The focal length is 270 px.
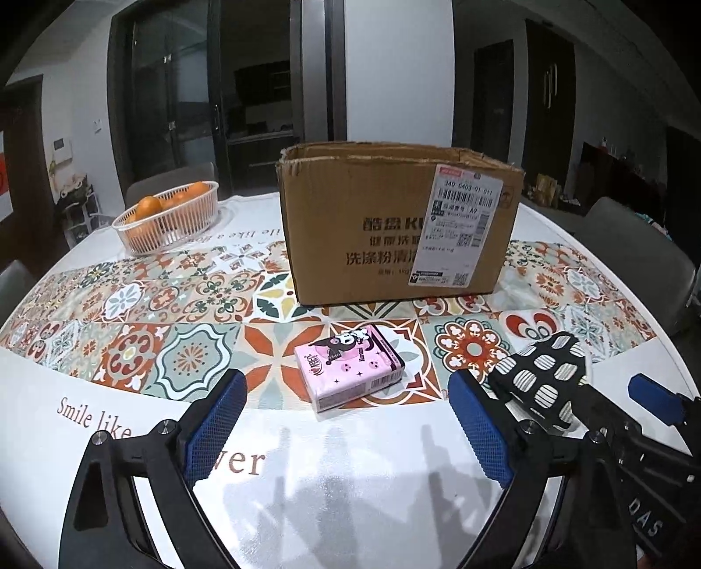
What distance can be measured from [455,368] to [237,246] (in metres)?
0.359

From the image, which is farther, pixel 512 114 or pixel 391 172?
pixel 512 114

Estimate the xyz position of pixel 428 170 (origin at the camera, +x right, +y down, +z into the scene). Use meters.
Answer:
(0.066, -0.104, 0.197)

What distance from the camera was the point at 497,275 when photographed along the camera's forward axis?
0.898 ft

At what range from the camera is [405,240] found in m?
0.237

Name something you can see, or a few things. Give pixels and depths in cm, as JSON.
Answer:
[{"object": "pink tissue pack", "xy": [351, 372], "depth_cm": 18.1}, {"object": "round table", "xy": [351, 504], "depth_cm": 13.1}, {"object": "open cardboard box", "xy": [394, 228], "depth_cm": 22.9}]

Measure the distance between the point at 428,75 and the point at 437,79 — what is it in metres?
0.052

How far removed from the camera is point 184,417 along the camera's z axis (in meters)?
0.073

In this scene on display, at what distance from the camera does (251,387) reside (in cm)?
20.2

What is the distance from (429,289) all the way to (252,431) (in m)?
0.217

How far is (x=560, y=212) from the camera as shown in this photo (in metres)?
1.771

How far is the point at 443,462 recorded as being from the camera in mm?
150

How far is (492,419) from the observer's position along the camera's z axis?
72 millimetres

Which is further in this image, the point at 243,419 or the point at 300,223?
the point at 300,223

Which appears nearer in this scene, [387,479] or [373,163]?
[387,479]

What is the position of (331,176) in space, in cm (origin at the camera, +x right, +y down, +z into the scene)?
(-1.3, -9.5, 19.6)

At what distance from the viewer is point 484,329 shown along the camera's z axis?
0.810ft

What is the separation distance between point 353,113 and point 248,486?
147.5 cm
